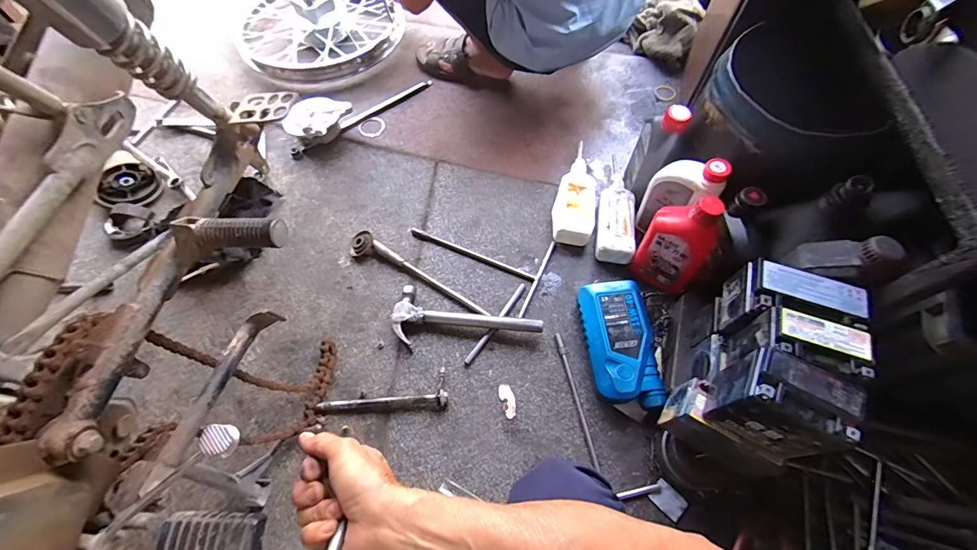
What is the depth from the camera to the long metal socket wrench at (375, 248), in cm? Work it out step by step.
Edge pixels: (351, 243), (490, 313)
Physical size across the line of sight ≈ 31.2 cm
Size in pixels = sqrt((490 - 351)^2 + (313 - 243)^2) = 156 px
Focal length ≈ 410 px
Depth = focal length * physical size / size in pixels = 410 * 31.2 / 156 = 82.0 cm
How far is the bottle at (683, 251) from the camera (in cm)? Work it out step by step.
Edge pixels: (711, 195), (663, 291)
Physical size across the line of sight ≈ 19.3 cm
Size in pixels = sqrt((711 - 663)^2 + (291 - 195)^2) = 107 px
Depth = focal length * physical size / size in pixels = 410 * 19.3 / 107 = 74.0 cm
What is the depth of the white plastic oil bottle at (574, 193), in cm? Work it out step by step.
Edge pixels: (582, 140), (574, 246)
Physical size across the line of sight ≈ 23.5 cm
Size in pixels = sqrt((582 - 574)^2 + (246 - 140)^2) = 106 px
Depth = focal length * physical size / size in pixels = 410 * 23.5 / 106 = 90.9 cm
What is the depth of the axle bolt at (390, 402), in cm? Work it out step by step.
Edge pixels: (317, 403), (448, 399)
Physical size across the line of sight ≈ 22.9 cm
Size in pixels = sqrt((448 - 317)^2 + (403 - 399)^2) = 131 px
Depth = focal length * physical size / size in pixels = 410 * 22.9 / 131 = 71.7 cm
